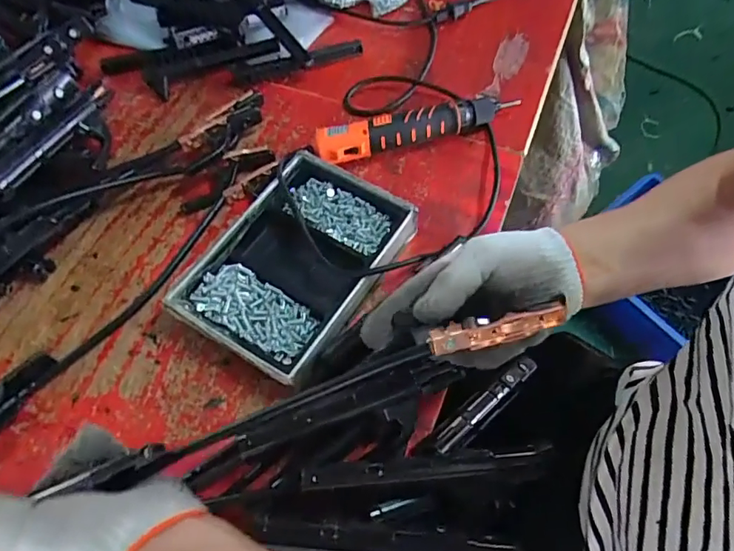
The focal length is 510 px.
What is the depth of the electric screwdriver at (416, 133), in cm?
61.6
